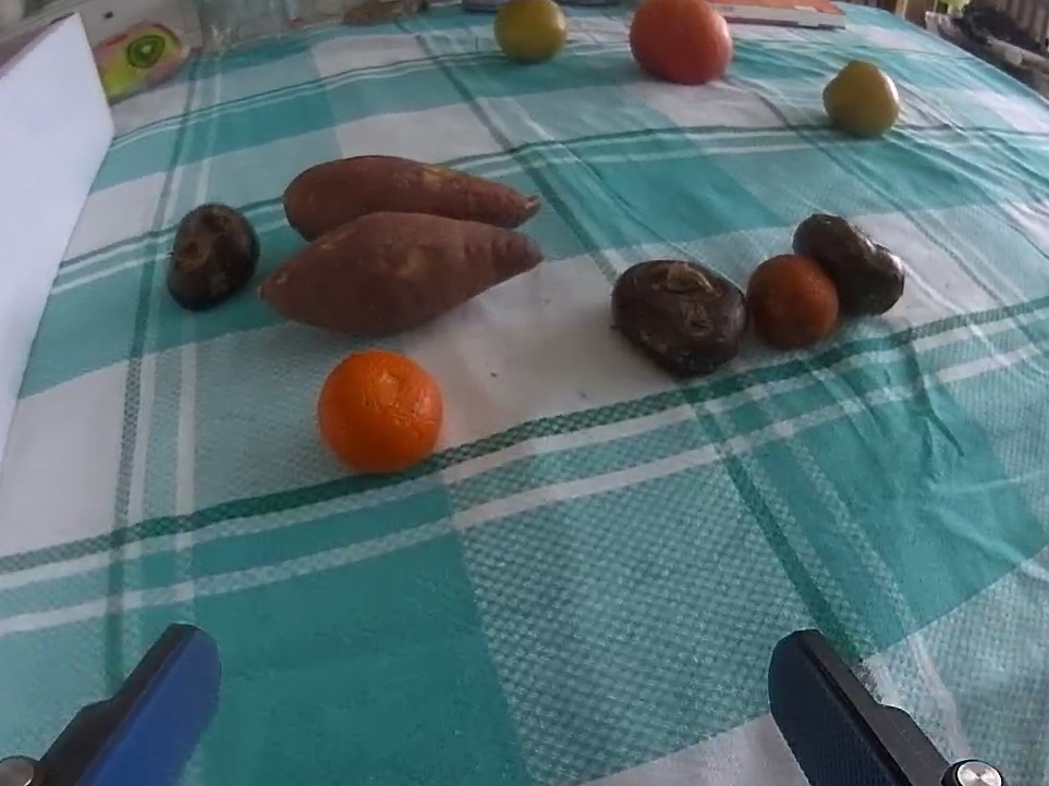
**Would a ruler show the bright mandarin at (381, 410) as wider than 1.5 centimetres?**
Yes

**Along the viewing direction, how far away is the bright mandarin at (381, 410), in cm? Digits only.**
17.3

